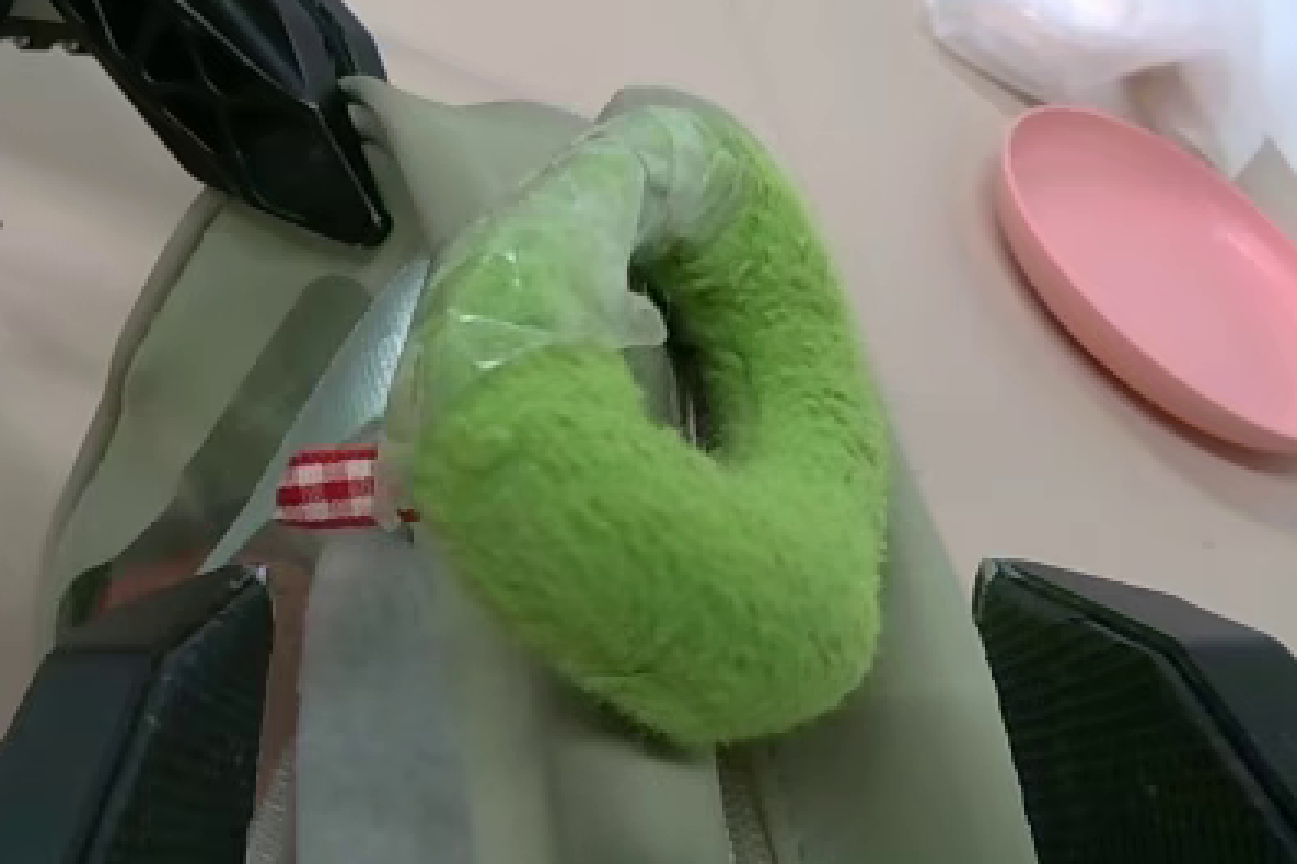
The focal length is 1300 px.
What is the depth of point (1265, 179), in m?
0.674
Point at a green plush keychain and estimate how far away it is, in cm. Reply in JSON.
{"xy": [691, 583], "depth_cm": 9.8}
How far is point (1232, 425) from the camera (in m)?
0.486
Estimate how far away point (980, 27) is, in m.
0.619
